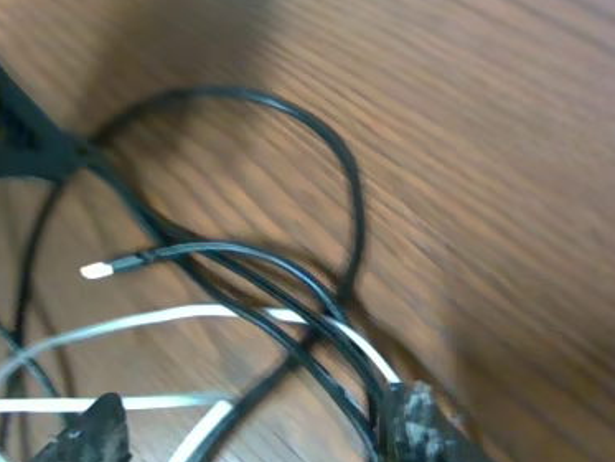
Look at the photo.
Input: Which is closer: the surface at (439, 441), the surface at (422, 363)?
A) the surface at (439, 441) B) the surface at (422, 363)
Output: A
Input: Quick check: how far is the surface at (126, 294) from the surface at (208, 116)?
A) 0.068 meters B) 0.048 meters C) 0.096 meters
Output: C
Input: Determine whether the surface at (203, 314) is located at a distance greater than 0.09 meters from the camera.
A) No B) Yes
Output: B
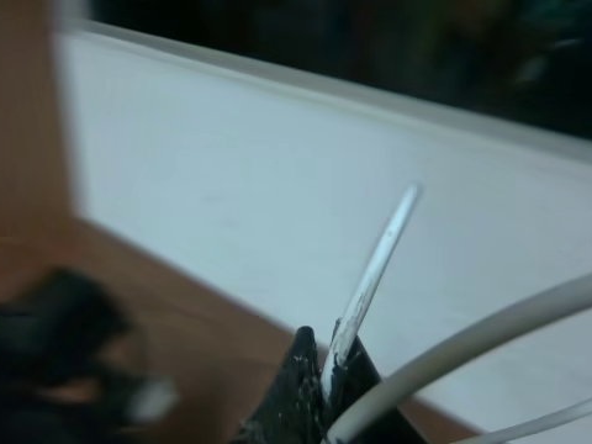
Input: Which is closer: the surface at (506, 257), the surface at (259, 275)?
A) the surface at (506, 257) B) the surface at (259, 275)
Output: A
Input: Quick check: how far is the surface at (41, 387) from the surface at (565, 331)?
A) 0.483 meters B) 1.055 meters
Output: A
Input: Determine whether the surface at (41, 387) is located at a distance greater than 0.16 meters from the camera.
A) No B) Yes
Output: B
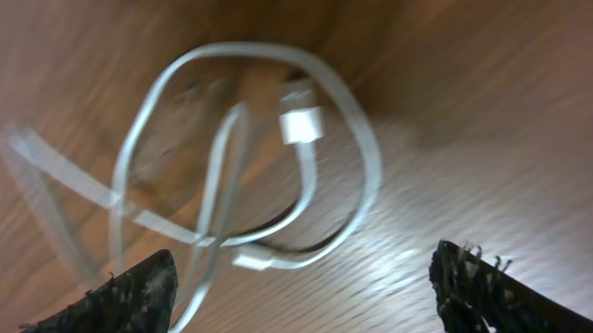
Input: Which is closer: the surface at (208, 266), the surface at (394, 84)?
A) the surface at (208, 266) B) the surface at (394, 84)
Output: B
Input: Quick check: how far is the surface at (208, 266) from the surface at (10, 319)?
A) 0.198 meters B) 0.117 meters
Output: A
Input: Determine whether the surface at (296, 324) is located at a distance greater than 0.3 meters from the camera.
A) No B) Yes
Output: A
